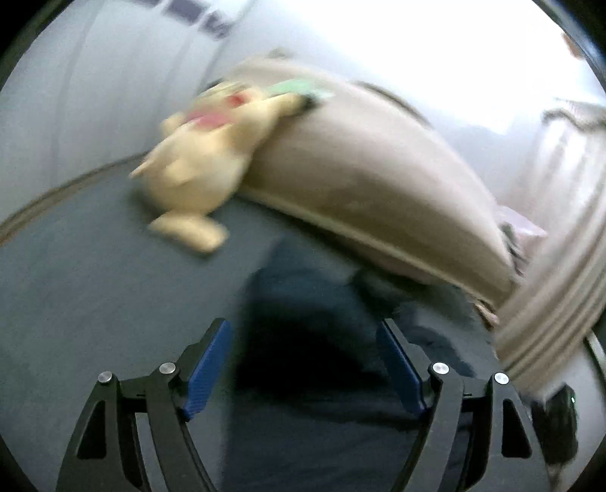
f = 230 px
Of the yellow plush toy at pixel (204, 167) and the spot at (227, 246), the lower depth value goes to the yellow plush toy at pixel (204, 167).
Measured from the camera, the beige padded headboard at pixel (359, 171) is 20.1 in away.
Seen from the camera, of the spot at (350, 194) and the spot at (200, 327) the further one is the spot at (350, 194).
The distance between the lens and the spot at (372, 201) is 21.0 in.
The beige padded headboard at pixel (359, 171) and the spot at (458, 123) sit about 64.1 in from each other.
